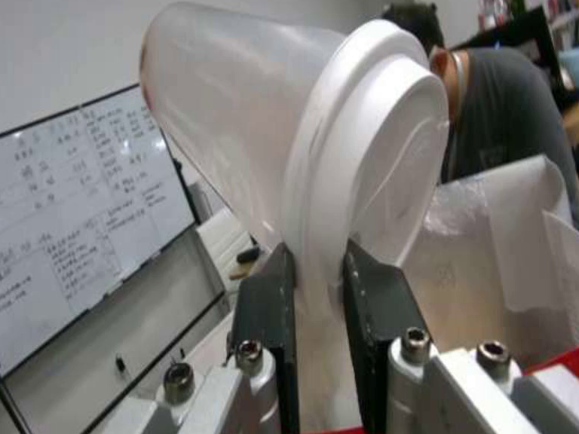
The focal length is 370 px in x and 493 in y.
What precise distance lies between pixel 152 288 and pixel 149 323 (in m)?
0.20

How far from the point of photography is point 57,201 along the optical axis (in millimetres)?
2164

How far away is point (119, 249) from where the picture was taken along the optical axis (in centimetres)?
239.7

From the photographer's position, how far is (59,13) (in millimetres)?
2400

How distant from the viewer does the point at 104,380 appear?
2355 millimetres

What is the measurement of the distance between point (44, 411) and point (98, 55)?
176.4 cm

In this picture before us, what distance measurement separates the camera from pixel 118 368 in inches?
95.74

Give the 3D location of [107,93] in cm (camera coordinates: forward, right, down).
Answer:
(256.0, -127.0, -64.8)

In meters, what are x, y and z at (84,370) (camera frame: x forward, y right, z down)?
(2.266, -1.306, 0.732)

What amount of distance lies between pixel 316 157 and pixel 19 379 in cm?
253.2

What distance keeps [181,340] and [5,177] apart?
1.41 meters

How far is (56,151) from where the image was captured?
2211 millimetres

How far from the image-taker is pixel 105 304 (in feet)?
7.95

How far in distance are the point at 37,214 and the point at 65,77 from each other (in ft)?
2.40

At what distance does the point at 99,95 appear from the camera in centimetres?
251.7

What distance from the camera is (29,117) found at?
2191 mm

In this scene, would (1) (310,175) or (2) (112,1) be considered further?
(2) (112,1)

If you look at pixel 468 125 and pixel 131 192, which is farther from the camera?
pixel 131 192

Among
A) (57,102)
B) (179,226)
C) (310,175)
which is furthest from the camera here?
(179,226)

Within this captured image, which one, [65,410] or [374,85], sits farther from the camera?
[65,410]

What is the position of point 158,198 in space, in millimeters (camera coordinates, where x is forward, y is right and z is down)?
(2690, -962, -100)

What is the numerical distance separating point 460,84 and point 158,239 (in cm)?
221.0

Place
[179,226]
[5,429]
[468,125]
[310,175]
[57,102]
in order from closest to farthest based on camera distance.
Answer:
[310,175] < [468,125] < [5,429] < [57,102] < [179,226]
